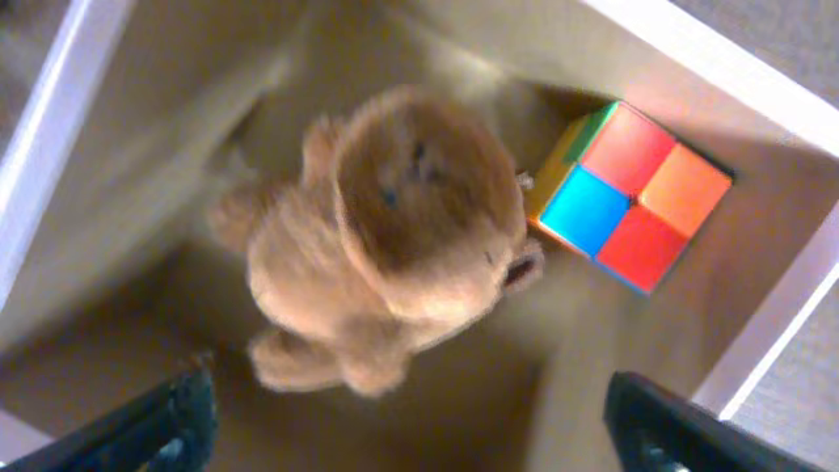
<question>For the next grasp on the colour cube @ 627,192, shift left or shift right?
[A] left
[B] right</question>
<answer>B</answer>
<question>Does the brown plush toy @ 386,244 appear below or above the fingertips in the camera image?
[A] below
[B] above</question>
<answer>B</answer>
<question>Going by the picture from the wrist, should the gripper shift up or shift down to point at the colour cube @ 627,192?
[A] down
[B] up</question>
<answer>B</answer>
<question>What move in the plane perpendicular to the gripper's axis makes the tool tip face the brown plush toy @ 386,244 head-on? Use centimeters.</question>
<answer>Left by 0.9cm and up by 1.6cm.</answer>
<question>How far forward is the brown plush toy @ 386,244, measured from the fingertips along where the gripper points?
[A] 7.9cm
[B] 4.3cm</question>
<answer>B</answer>
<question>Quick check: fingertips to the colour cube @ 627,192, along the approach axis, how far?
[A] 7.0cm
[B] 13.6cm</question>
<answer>A</answer>
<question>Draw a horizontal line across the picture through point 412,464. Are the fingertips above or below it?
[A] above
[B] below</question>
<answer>A</answer>
